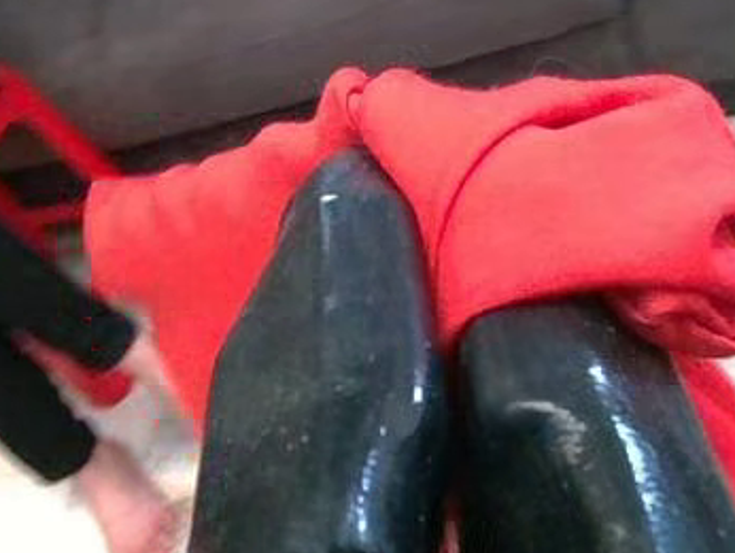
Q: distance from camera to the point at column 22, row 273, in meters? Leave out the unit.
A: 0.918
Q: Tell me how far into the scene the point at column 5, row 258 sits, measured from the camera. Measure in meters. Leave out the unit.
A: 0.909
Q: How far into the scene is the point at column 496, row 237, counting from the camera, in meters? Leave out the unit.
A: 0.063
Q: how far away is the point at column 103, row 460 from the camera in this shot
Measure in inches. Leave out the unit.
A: 41.4
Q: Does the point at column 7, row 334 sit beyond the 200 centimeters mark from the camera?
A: No
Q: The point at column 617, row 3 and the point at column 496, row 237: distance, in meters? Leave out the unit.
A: 0.997
